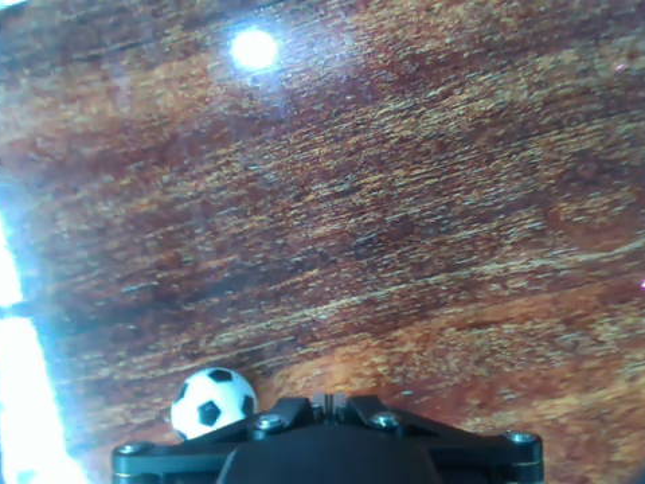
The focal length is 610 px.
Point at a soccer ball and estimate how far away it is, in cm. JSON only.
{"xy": [217, 398], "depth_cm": 25.6}
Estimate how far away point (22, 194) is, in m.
0.299
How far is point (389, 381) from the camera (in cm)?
28.3
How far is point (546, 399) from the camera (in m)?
0.276
